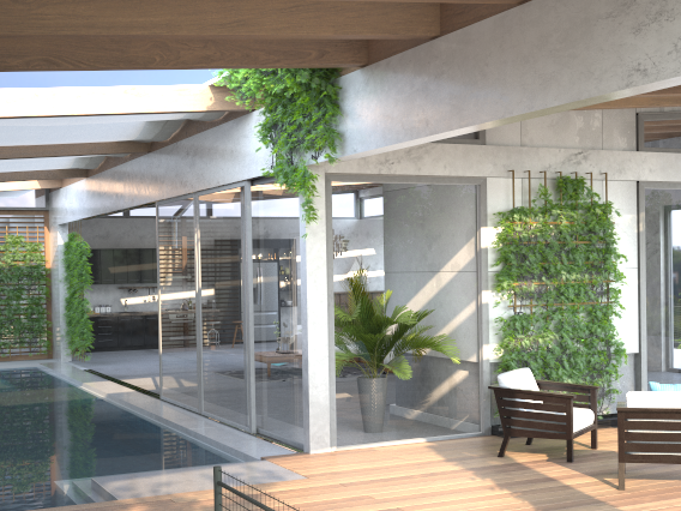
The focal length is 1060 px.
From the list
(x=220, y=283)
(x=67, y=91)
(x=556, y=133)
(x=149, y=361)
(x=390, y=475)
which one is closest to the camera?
(x=390, y=475)

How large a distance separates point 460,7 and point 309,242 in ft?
10.5

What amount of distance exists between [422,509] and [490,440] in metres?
3.03

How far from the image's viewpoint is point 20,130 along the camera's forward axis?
12.8 meters

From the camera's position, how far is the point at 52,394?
16.2m

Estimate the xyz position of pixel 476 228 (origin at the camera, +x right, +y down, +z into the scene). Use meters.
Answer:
(1.39, -0.27, 10.86)

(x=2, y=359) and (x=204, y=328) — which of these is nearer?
(x=204, y=328)

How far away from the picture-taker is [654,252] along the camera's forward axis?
38.9 ft

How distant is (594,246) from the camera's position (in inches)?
444

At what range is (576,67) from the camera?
6273mm

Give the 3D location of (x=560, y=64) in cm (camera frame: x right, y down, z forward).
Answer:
(133, -115, 641)

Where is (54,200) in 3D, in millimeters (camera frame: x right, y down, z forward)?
(-5756, -1092, 21675)

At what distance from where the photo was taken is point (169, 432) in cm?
1212

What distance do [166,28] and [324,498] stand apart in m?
3.63

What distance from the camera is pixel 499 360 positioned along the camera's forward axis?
10.9 m

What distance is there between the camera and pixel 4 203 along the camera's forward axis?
2189cm

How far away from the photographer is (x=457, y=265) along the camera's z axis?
35.3 feet

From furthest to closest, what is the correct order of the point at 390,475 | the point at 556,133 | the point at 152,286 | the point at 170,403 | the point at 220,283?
the point at 152,286 > the point at 170,403 > the point at 220,283 > the point at 556,133 > the point at 390,475

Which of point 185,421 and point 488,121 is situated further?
point 185,421

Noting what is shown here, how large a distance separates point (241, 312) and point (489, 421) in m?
2.96

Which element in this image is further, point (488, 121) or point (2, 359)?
point (2, 359)

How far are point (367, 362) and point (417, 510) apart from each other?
9.45 ft

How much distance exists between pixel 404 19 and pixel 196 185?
19.5ft
